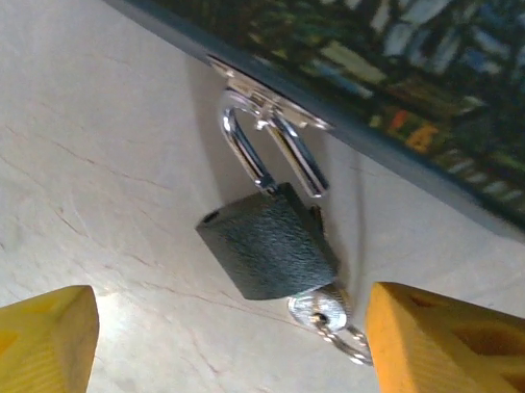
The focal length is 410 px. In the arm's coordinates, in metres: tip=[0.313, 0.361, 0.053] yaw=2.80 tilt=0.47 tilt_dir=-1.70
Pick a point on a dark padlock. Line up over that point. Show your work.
Dark padlock: pixel (266, 246)
Where the gripper would land: (236, 285)
Gap right in the image ≈ 0.008 m
Gap up in the image ≈ 0.011 m
Image right, in the arm's axes = (cos(yaw), sin(yaw)) = (cos(2.80), sin(2.80)) = (-0.942, 0.335)
Image up, in the arm's axes = (-sin(yaw), cos(yaw)) = (-0.335, -0.942)
Move = gap right × image right + gap up × image up = 0.008 × (-0.942, 0.335) + 0.011 × (-0.335, -0.942) = (-0.011, -0.008) m
Target = tip + move = (0.313, 0.361) + (-0.011, -0.008) = (0.302, 0.353) m
Distance to move = √((-0.011)² + (-0.008)²) = 0.014 m
Already lined up (within 0.02 m)? 0.014 < 0.02, so yes
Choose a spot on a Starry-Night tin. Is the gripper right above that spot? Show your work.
Starry-Night tin: pixel (385, 18)
Where the gripper would land: (236, 285)
Gap right in the image ≈ 0.024 m
Gap up in the image ≈ 0.051 m
Image right, in the arm's axes = (cos(yaw), sin(yaw)) = (cos(2.80), sin(2.80)) = (-0.942, 0.335)
Image up, in the arm's axes = (-sin(yaw), cos(yaw)) = (-0.335, -0.942)
Move = gap right × image right + gap up × image up = 0.024 × (-0.942, 0.335) + 0.051 × (-0.335, -0.942) = (-0.040, -0.040) m
Target = tip + move = (0.313, 0.361) + (-0.040, -0.040) = (0.273, 0.321) m
Distance to move = √((-0.040)² + (-0.040)²) = 0.057 m
Lined up (within 0.02 m)? 0.057 ≥ 0.02, so no
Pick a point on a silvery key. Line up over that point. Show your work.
Silvery key: pixel (318, 309)
Where the gripper would land: (236, 285)
Gap right in the image ≈ 0.022 m
Gap up in the image ≈ -0.012 m
Image right, in the arm's axes = (cos(yaw), sin(yaw)) = (cos(2.80), sin(2.80)) = (-0.942, 0.335)
Image up, in the arm's axes = (-sin(yaw), cos(yaw)) = (-0.335, -0.942)
Move = gap right × image right + gap up × image up = 0.022 × (-0.942, 0.335) + (-0.012) × (-0.335, -0.942) = (-0.017, 0.019) m
Target = tip + move = (0.313, 0.361) + (-0.017, 0.019) = (0.296, 0.380) m
Distance to move = √((-0.017)² + 0.019²) = 0.025 m
Already lined up (within 0.02 m)? 0.025 ≥ 0.02, so no
